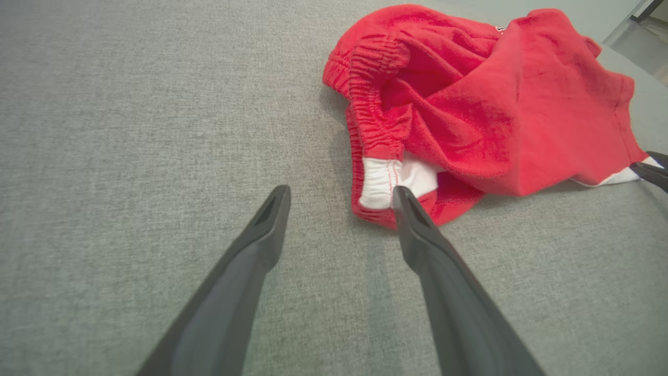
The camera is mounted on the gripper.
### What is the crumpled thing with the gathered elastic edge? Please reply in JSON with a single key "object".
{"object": "piece of clothing"}

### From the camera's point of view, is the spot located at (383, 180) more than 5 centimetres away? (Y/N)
Y

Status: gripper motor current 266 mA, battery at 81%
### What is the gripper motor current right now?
266 mA

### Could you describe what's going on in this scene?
A bunched-up red garment with white patches lies on a grey, fabric-like surface. Two dark gripper fingers point toward it from the bottom, and the tip of another dark object touches the cloth at the right edge.

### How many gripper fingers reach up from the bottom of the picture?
Two gripper fingers reach up from the bottom.

